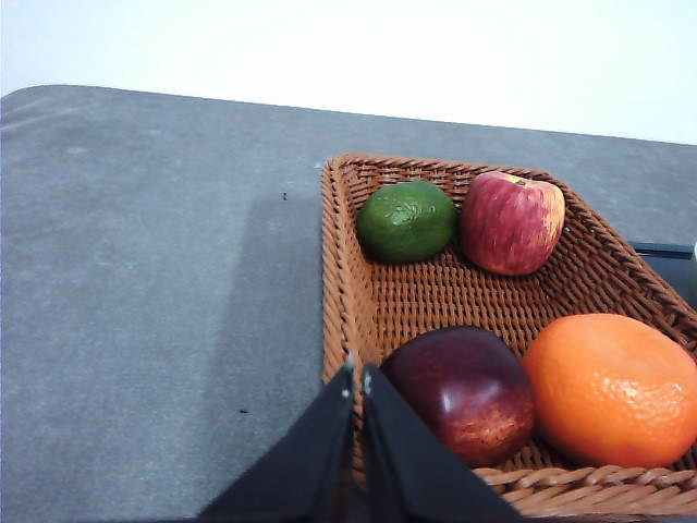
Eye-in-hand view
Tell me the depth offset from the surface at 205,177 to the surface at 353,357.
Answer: -28.1 cm
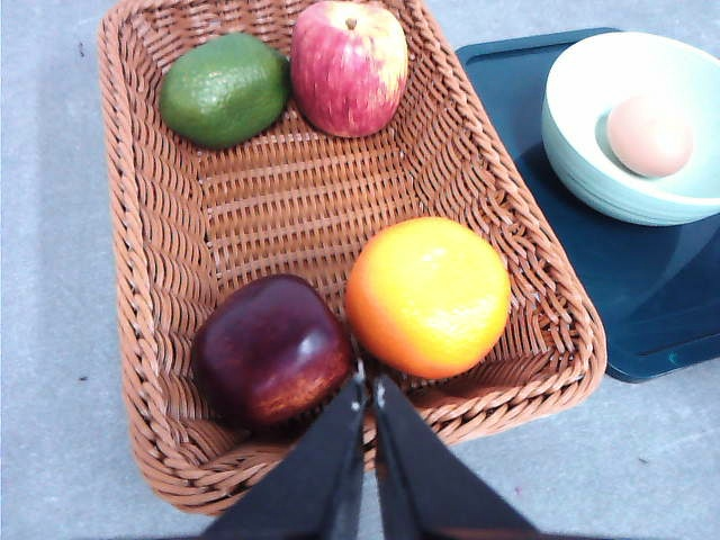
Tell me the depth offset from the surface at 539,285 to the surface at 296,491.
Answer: -16.3 cm
